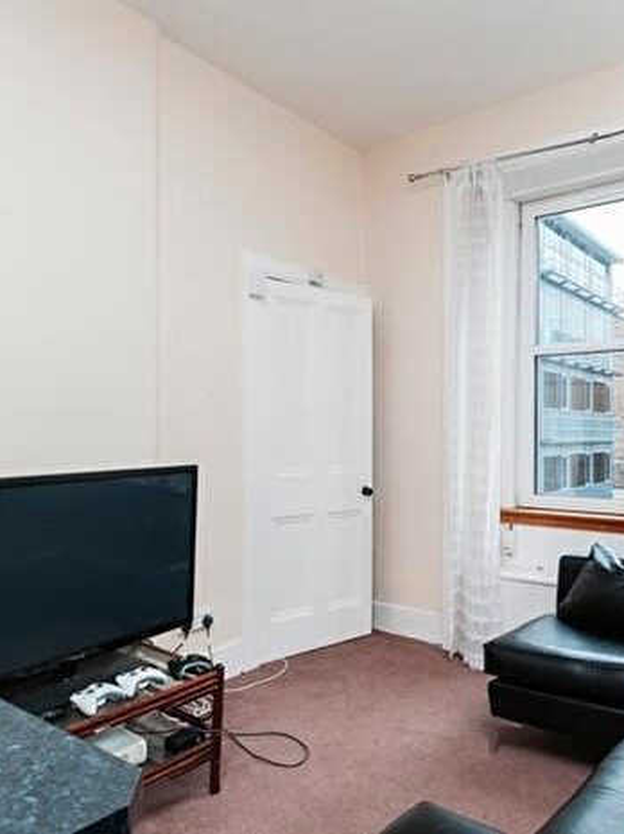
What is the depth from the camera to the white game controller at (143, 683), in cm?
203.2
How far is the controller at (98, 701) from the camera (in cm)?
180.4
